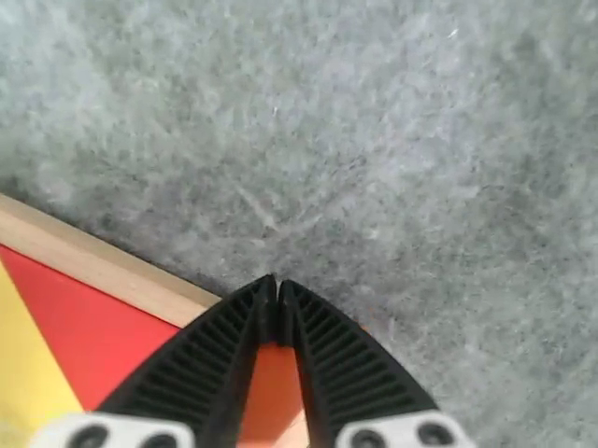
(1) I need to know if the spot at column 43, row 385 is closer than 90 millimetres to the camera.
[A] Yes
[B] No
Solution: [B]
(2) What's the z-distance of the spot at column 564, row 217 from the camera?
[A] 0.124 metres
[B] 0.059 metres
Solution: [A]
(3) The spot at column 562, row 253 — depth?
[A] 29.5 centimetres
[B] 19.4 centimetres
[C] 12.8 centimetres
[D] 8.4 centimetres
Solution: [C]
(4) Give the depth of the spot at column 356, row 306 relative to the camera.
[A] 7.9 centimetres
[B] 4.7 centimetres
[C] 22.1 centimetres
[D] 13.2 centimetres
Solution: [D]
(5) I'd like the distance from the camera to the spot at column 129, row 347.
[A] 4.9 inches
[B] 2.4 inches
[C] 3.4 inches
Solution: [A]
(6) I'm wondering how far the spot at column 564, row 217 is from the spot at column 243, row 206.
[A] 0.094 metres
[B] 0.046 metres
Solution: [A]
